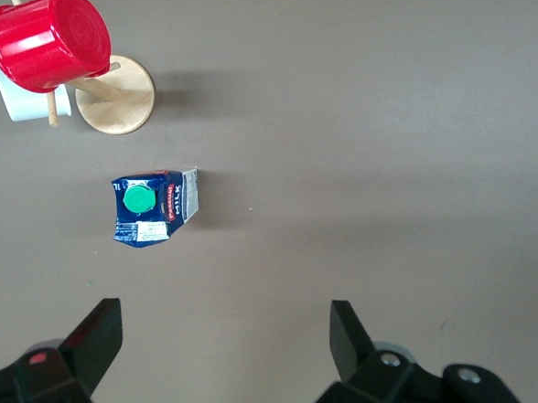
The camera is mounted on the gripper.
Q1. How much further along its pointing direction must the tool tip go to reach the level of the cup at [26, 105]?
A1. Close to 26.3 centimeters.

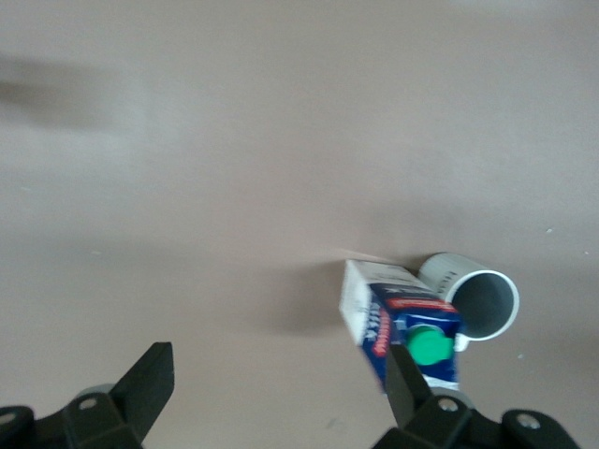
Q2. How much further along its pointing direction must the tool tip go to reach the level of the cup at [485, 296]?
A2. Close to 28.2 centimeters.

